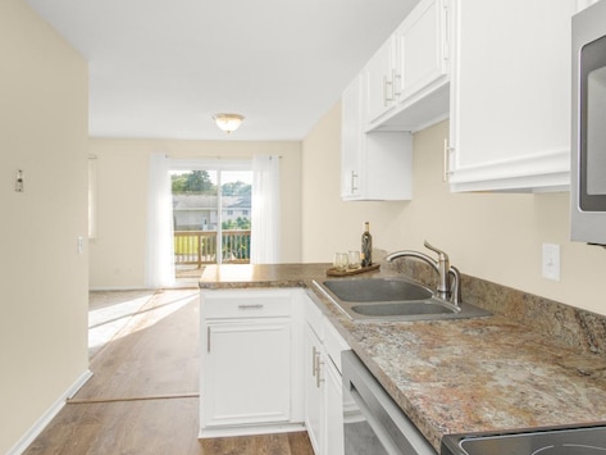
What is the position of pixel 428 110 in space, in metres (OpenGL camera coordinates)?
(0.54, 0.50, -2.13)

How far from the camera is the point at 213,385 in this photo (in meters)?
2.73

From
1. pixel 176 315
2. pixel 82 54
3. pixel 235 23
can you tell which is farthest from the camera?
pixel 176 315

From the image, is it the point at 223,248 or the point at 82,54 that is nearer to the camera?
the point at 82,54

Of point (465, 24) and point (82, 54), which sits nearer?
point (465, 24)

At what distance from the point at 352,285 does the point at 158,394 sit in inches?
68.0

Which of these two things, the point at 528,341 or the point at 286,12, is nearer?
the point at 528,341

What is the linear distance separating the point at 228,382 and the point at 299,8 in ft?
7.01

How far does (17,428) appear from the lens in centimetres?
267

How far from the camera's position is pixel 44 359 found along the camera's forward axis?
10.1ft

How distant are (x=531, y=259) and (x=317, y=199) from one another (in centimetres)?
520

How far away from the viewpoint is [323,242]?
20.5ft

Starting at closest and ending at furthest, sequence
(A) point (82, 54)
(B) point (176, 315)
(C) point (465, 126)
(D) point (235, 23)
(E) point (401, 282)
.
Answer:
(C) point (465, 126), (E) point (401, 282), (D) point (235, 23), (A) point (82, 54), (B) point (176, 315)

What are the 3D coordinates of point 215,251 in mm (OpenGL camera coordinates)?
(-1434, -407, -8365)

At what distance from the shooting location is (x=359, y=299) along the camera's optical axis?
2.64 m

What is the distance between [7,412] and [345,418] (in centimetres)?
191

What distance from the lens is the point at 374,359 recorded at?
4.24ft

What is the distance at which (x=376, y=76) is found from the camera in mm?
2394

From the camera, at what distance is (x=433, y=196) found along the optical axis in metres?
2.58

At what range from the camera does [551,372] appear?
45.6 inches

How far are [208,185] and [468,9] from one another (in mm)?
7162

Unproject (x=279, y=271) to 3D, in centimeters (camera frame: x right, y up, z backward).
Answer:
(-15, -28, -322)

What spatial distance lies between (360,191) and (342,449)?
149cm
